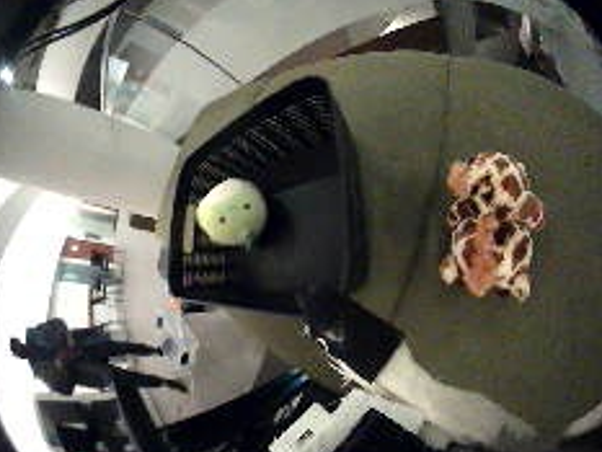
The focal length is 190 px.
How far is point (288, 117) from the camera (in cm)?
27.3
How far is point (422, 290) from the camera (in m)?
0.244
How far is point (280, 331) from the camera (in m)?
0.357
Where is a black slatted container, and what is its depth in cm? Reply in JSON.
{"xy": [290, 145], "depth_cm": 35.2}
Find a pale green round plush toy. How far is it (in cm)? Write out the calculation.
Position in the image: (233, 210)
Endpoints: (209, 238), (257, 190)
Apparent span = sqrt((257 - 209)**2 + (238 - 190)**2) = 68 px
Physical span ~ 11.8 cm
Depth = focal length * physical span / apparent span = 190 * 11.8 / 68 = 33.0 cm
